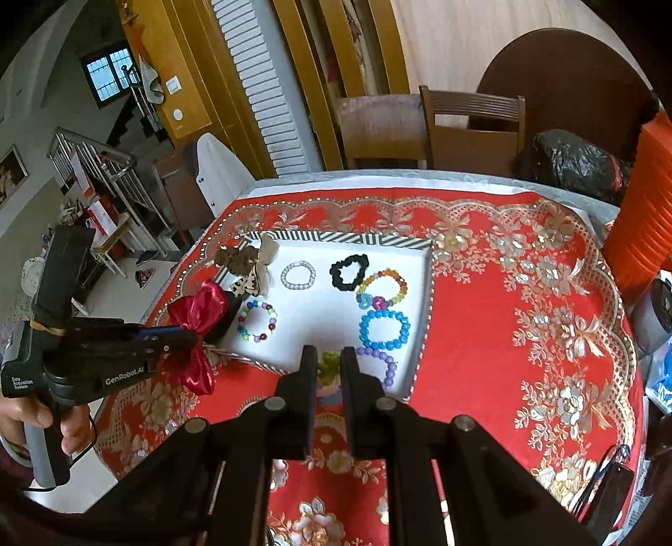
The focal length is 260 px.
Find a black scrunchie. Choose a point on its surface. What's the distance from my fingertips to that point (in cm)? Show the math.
Where the fingertips would meet: pixel (326, 358), depth ≈ 12.9 cm
Black scrunchie: pixel (360, 258), depth ≈ 38.8 cm
Forward = object depth - fingertip depth = 38.8 - 12.9 = 25.9 cm
Right of the fingertips ≈ 5.4 cm
Down from the fingertips ≈ -8.0 cm
Straight-line distance = √(forward² + right² + down²) = √(25.9² + 5.4² + (-8.0)²) = 27.6 cm
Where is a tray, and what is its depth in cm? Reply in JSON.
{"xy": [323, 317], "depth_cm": 34.8}
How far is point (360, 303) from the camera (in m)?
0.344
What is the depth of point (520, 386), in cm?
21.7
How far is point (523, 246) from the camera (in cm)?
33.5
